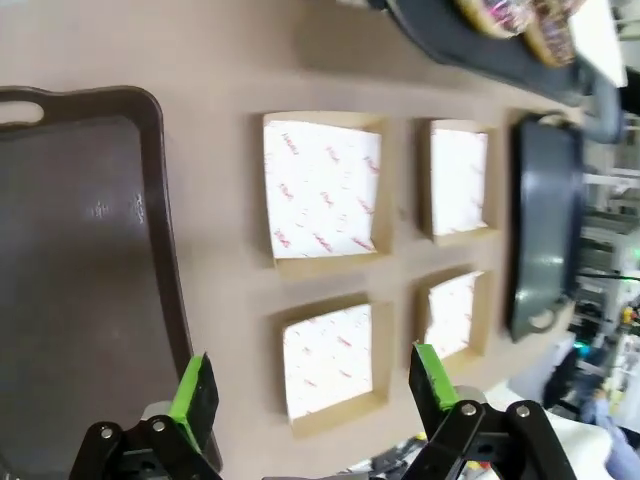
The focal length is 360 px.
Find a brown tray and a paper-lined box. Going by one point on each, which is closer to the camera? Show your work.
Brown tray: pixel (96, 345), depth ≈ 26.9 cm
Paper-lined box: pixel (327, 159), depth ≈ 34.8 cm
Compare the depths: 26.9 < 34.8
Closer to the camera: brown tray
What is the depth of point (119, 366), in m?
0.28
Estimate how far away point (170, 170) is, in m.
0.28
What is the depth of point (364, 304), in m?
0.40
